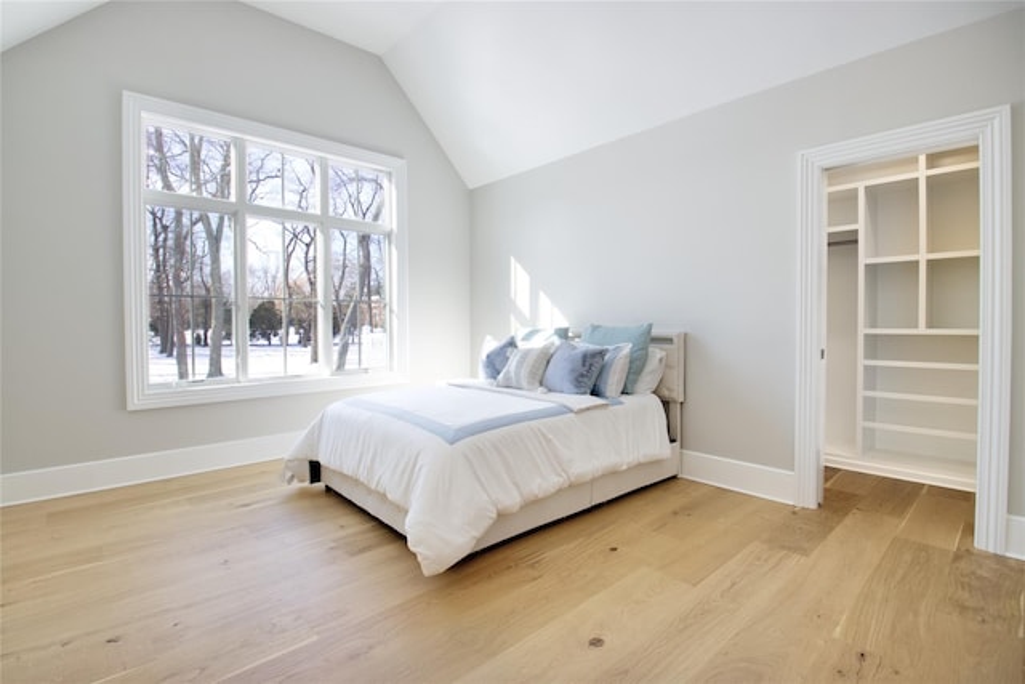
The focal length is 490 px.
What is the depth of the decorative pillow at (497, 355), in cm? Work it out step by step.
Edge pixels: (513, 335), (486, 379)
Physical size ≈ 39.1 cm
Apparent size = sqrt((513 - 486)^2 + (379 - 335)^2) = 52 px
Distance = focal length * physical size / apparent size = 490 * 39.1 / 52 = 368.4 cm
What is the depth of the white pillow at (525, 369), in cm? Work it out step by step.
Edge pixels: (496, 384), (555, 344)
Physical size ≈ 47.4 cm
Apparent size = sqrt((555 - 496)^2 + (384 - 344)^2) = 71 px
Distance = focal length * physical size / apparent size = 490 * 47.4 / 71 = 327.1 cm
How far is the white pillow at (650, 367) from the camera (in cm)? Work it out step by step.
Edge pixels: (660, 348), (643, 394)
Physical size ≈ 32.4 cm
Apparent size = sqrt((660 - 643)^2 + (394 - 348)^2) = 49 px
Distance = focal length * physical size / apparent size = 490 * 32.4 / 49 = 324.0 cm
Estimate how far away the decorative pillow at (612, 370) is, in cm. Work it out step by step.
Edge pixels: (621, 343), (606, 398)
Physical size ≈ 36.1 cm
Apparent size = sqrt((621 - 606)^2 + (398 - 343)^2) = 57 px
Distance = focal length * physical size / apparent size = 490 * 36.1 / 57 = 310.3 cm
